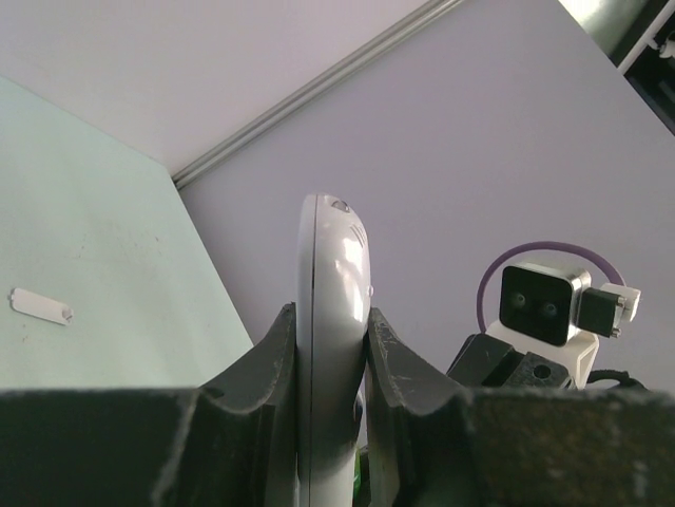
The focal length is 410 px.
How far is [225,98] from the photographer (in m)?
0.855

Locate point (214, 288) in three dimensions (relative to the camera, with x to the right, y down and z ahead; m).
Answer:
(-0.258, 0.065, 0.838)

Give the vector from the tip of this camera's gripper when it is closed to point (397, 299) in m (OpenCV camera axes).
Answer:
(0.120, 0.072, 0.720)

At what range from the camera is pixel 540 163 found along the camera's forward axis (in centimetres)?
84.9

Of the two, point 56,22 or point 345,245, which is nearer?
point 345,245

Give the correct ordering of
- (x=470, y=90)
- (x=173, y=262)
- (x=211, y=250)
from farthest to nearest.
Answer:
(x=211, y=250) → (x=470, y=90) → (x=173, y=262)

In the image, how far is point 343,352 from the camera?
109 millimetres

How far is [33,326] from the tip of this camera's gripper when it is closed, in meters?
0.402

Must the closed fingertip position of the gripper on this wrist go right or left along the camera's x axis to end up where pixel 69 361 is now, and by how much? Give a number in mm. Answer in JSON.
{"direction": "left", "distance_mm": 279}

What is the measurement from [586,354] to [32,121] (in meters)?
0.722

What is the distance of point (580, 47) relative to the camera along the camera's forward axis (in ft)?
2.856

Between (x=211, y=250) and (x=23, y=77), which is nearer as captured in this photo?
(x=23, y=77)

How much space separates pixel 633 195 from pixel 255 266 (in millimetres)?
797

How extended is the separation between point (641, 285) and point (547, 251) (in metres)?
0.179

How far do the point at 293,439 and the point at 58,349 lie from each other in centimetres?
41.9

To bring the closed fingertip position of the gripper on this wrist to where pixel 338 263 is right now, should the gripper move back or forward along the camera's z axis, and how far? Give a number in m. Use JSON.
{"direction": "back", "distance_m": 0.044}

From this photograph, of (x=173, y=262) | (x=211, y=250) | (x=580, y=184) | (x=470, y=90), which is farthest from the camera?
(x=211, y=250)

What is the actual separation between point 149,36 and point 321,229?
0.696 m

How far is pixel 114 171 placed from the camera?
0.730m

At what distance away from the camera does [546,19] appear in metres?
0.895

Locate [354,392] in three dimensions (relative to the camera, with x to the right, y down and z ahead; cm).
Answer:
(0.4, 3.8, 11.6)

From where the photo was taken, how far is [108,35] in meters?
0.603

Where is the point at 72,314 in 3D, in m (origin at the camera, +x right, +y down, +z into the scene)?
(-0.303, 0.065, 0.460)

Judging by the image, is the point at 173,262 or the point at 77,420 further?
the point at 173,262

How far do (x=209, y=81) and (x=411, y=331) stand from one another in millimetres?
637

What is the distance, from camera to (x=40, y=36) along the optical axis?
0.556 meters

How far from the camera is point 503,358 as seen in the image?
0.711 feet
